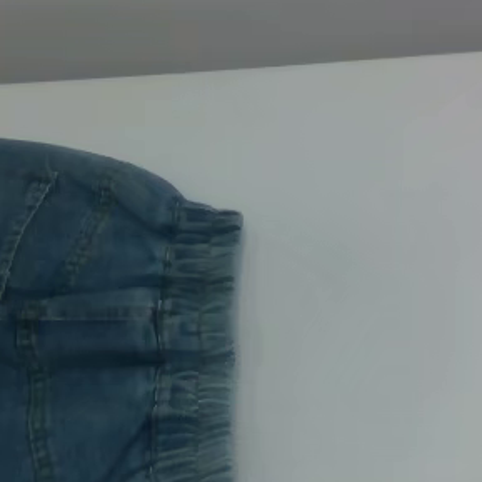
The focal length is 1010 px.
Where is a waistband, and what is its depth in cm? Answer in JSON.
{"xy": [195, 367], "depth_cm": 53.6}
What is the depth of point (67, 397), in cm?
53.3
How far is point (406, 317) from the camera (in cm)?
57.9
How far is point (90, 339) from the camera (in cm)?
55.4
